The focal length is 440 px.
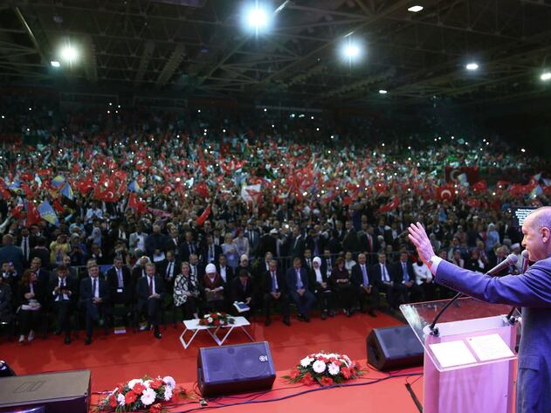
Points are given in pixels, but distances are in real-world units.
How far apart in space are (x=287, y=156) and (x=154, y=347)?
48.1 feet

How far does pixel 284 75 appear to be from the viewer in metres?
20.2

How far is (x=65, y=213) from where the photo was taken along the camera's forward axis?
476 inches

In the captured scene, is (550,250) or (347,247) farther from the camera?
(347,247)

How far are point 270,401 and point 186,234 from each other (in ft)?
19.2

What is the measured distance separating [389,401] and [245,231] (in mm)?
7016

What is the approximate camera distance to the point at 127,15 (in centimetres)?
1249

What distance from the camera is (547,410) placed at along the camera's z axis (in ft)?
6.49

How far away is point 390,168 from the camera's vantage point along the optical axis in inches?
852

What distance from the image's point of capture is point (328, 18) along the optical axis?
39.7 feet

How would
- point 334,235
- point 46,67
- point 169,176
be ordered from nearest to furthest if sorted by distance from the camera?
point 334,235 → point 169,176 → point 46,67

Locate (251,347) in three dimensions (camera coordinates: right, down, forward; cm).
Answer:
(-26, 150, 466)

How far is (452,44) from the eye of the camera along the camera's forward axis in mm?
15007

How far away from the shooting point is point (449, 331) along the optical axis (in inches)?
105

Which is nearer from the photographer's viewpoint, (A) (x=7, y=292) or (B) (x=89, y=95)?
(A) (x=7, y=292)

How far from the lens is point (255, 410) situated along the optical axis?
4139 mm

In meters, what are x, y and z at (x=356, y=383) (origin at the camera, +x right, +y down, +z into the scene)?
(0.86, 1.88, 4.61)

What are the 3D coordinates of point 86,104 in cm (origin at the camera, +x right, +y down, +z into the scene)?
(-1027, -557, 2381)

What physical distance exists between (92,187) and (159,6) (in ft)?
18.5

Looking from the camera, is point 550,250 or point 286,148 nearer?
point 550,250

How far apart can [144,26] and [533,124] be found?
87.9 feet

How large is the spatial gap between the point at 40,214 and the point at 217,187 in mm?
6351

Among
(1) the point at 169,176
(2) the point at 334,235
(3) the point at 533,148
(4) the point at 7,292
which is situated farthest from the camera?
(3) the point at 533,148
